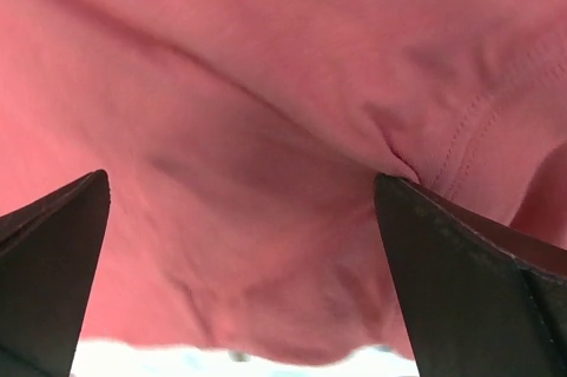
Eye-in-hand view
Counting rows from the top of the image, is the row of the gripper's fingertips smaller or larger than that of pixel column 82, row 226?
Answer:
The row number is smaller for the gripper's fingertips.
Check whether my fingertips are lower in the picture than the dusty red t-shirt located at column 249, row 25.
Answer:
Yes.
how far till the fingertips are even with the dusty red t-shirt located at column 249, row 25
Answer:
Still 0.028 m.
